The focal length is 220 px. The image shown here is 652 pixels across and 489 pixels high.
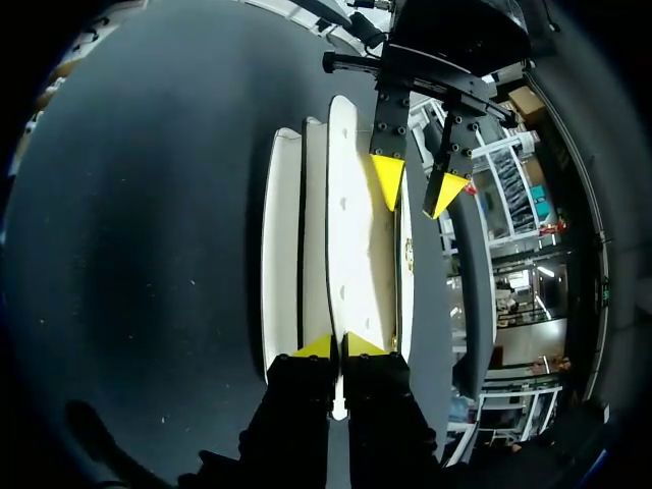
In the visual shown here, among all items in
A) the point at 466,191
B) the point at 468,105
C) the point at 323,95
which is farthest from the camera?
the point at 466,191

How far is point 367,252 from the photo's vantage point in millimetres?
138

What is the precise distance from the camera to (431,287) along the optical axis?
38.4 centimetres

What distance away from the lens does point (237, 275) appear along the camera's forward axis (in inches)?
5.59

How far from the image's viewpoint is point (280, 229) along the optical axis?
0.432 feet

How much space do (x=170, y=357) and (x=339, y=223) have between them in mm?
135

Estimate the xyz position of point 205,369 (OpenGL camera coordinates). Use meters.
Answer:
(-0.088, -0.077, -0.108)

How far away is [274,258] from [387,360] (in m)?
0.090

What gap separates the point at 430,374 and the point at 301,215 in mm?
383

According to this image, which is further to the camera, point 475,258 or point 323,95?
point 475,258

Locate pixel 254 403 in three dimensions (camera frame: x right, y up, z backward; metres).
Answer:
(-0.063, -0.113, -0.124)

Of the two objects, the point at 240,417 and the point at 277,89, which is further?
the point at 277,89

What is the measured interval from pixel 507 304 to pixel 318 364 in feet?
19.180

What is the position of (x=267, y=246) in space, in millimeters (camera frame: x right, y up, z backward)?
(-45, 5, -132)

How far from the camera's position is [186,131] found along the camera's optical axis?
4.80 inches

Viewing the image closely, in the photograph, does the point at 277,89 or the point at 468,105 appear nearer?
the point at 468,105

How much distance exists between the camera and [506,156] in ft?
6.160

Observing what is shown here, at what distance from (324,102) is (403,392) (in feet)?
1.103

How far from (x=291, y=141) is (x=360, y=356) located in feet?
0.472

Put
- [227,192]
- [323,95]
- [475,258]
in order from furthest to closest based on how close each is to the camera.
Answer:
[475,258], [323,95], [227,192]

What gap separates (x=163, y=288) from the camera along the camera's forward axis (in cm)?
10.2

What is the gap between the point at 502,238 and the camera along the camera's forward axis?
78.25 inches

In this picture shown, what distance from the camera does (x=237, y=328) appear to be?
0.437ft
